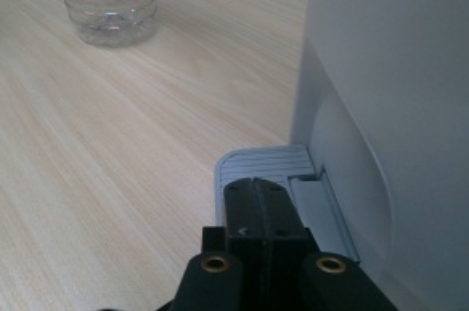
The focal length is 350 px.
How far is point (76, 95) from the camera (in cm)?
21.2
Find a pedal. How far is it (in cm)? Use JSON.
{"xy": [238, 161], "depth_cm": 12.0}
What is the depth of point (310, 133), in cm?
11.5
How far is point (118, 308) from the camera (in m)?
0.123
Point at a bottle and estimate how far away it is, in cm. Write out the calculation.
Position in the image: (111, 15)
Endpoints: (71, 19), (151, 19)
Size in the image = 151 - 71 = 80 px
Real size ~ 5.6 cm
Distance = focal length * real size / size in the image = 350 * 5.6 / 80 = 24.5 cm
